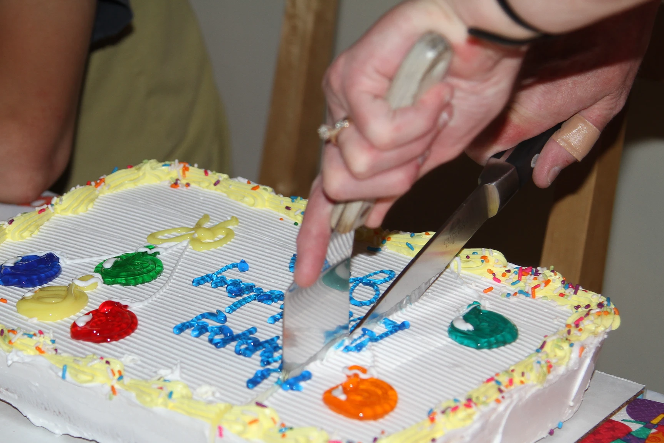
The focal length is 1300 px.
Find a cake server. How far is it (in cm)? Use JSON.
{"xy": [333, 284], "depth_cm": 73.3}
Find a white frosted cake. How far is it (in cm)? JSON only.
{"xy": [207, 341], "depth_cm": 75.4}
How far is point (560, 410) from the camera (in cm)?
75.6
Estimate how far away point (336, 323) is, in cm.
74.2
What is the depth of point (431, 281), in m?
0.80
